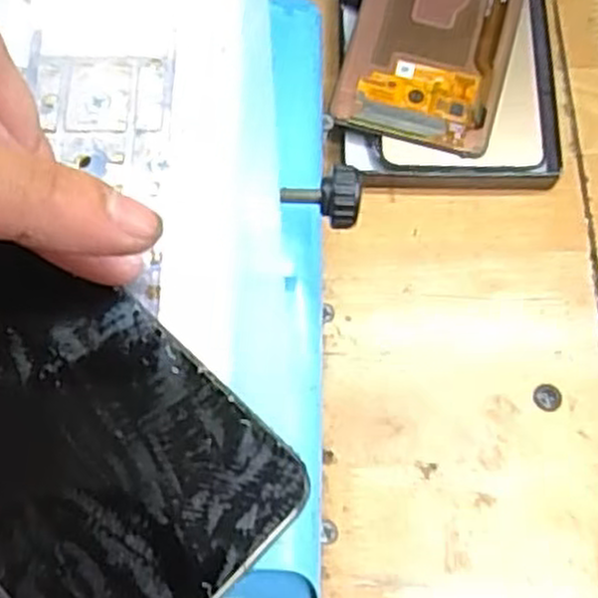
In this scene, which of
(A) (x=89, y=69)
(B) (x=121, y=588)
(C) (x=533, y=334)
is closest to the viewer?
(B) (x=121, y=588)

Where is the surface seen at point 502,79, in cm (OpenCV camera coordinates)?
(9.2, -10.0, 36.1)

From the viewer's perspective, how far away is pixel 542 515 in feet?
1.031

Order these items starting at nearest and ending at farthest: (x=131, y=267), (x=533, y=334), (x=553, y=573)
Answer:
(x=131, y=267), (x=553, y=573), (x=533, y=334)

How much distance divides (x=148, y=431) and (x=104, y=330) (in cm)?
2.8

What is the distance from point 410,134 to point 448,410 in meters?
0.122

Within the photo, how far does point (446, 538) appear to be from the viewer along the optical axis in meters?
0.312

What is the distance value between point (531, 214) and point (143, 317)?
0.221m

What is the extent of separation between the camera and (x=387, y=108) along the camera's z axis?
355 mm

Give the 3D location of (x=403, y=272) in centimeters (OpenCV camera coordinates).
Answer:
(4.6, -1.2, 34.8)

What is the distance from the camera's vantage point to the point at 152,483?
0.180m

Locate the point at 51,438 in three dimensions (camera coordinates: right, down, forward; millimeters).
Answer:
(-59, 33, 182)

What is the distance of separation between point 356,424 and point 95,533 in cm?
16.8

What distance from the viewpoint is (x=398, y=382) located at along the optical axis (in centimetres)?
33.3

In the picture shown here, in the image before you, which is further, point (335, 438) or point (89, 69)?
point (335, 438)

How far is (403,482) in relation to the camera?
32.0 cm

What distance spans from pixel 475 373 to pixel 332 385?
0.195ft

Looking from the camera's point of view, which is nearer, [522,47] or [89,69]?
[89,69]

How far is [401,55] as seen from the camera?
35.8 cm

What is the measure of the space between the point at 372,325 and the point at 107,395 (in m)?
0.174

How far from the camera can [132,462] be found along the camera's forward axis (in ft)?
0.595

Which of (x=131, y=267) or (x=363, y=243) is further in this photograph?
(x=363, y=243)

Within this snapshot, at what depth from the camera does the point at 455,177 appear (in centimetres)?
35.5
